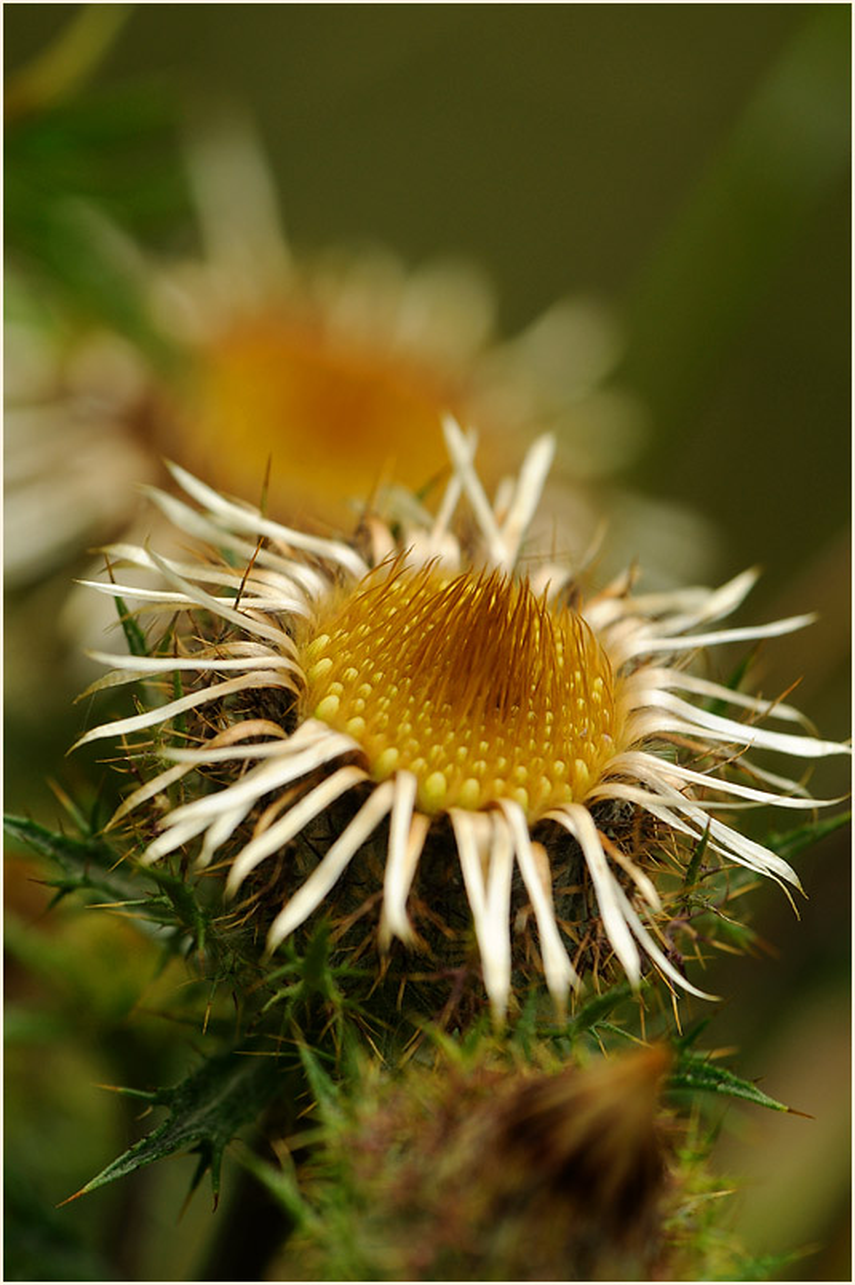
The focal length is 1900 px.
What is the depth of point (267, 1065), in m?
0.088
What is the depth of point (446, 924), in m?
0.084
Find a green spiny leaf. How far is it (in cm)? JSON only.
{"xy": [202, 1116], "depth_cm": 8.6}
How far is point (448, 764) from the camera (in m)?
0.087
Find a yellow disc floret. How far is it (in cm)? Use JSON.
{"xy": [467, 689], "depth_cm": 8.9}
